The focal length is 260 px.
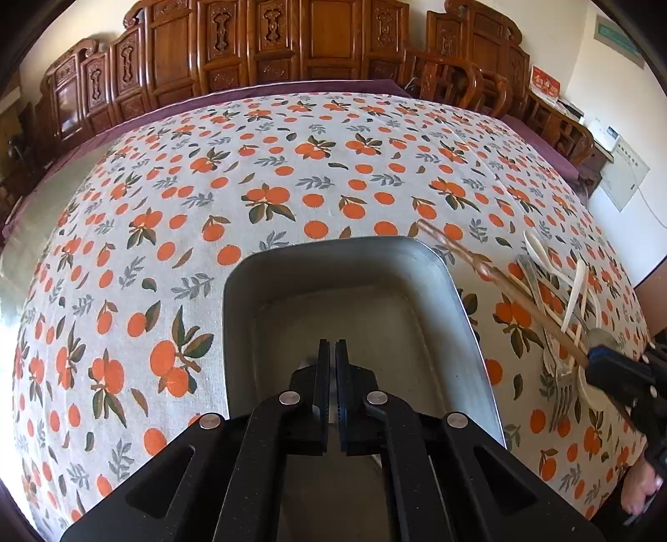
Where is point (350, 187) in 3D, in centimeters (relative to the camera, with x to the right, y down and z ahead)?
(1.8, -9.9, 24.9)

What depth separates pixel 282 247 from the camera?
0.136 m

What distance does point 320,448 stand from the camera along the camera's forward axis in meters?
0.066

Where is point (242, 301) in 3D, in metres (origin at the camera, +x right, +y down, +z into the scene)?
(-0.051, 0.010, 0.139)

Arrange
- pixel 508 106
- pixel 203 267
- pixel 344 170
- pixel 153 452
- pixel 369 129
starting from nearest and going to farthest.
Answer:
pixel 153 452 → pixel 203 267 → pixel 344 170 → pixel 369 129 → pixel 508 106

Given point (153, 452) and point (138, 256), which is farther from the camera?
point (138, 256)

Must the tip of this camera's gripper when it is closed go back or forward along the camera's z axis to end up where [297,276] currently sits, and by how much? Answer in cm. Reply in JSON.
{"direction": "forward", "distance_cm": 2.7}

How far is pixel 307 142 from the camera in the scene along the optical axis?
297 mm

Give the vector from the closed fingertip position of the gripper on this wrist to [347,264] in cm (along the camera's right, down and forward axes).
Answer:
(0.9, -4.7, 2.7)

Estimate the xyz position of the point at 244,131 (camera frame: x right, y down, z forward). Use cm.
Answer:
(-13.2, -22.6, 31.7)

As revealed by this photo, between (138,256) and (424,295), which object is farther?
(138,256)

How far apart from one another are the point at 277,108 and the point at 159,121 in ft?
0.929

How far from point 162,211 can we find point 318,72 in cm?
102.0

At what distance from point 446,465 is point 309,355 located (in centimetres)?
11.4

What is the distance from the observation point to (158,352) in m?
0.150

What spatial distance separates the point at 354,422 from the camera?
7.1 centimetres

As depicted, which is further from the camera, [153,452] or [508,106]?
[508,106]

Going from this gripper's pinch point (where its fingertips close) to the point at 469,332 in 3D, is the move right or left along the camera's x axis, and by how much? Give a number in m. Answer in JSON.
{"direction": "right", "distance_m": 0.070}

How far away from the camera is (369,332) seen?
0.168m

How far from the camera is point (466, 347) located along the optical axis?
11.9cm

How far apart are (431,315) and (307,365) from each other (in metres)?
0.084

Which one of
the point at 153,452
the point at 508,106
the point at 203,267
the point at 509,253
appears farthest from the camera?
the point at 508,106

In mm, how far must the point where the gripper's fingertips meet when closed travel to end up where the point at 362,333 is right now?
42

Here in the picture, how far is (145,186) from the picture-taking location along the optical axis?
0.249 metres

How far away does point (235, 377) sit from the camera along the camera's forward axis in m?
0.112

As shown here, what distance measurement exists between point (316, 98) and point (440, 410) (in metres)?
0.527

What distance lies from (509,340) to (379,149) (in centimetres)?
26.9
